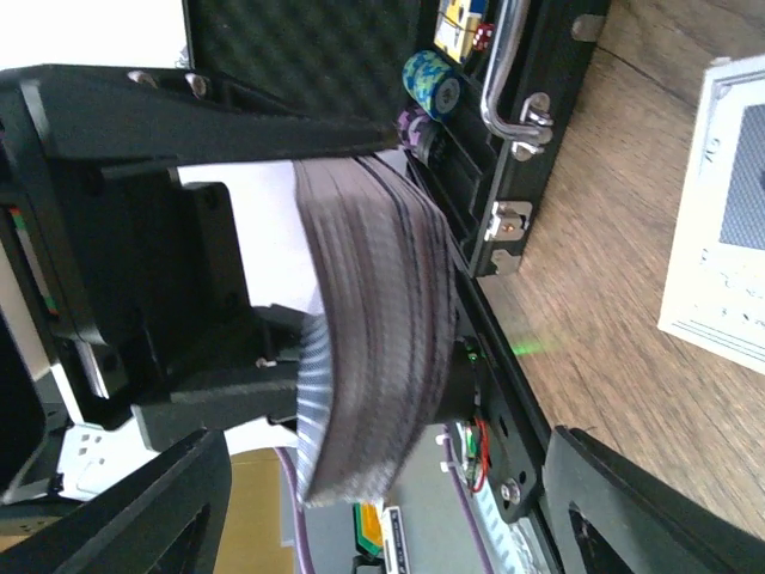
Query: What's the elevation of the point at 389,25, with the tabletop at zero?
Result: It's 5.5 cm up.
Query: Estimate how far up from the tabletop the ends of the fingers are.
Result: I'd estimate 13.3 cm.
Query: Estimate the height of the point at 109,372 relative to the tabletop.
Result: Its height is 20.5 cm.
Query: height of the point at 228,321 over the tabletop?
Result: Its height is 17.3 cm.
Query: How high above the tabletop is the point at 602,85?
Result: It's 0.0 cm up.
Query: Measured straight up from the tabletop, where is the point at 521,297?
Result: It's 0.0 cm up.
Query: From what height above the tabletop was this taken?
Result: The camera is at 15.4 cm.
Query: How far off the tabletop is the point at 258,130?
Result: It's 15.8 cm up.
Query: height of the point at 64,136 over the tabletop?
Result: It's 20.1 cm up.
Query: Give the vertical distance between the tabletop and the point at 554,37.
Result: It's 2.5 cm up.
